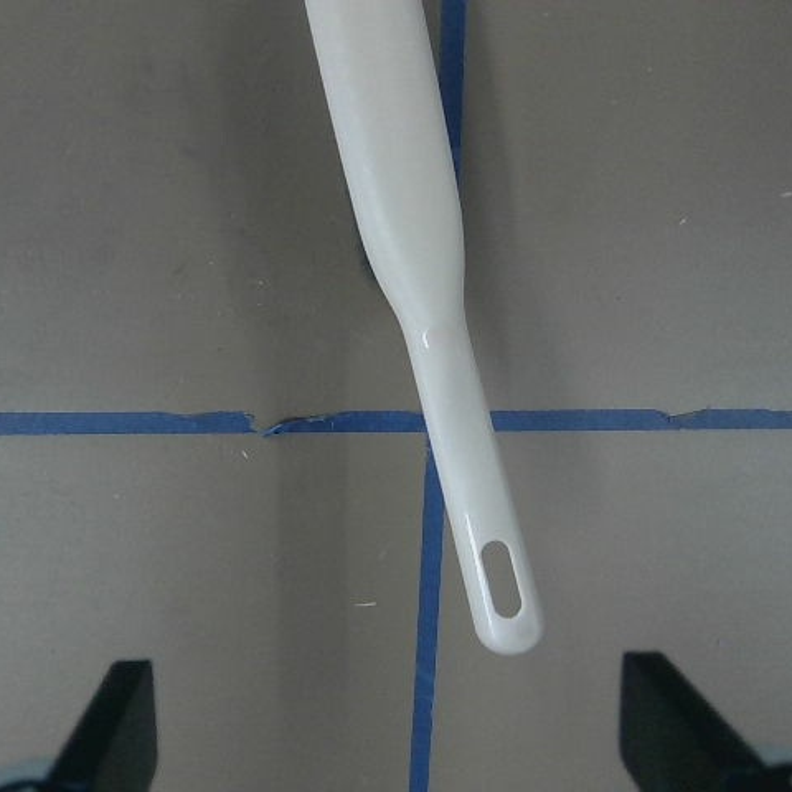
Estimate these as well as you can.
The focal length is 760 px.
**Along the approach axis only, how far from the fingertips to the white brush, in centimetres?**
11.5 centimeters

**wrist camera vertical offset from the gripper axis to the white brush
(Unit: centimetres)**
16.9 centimeters up

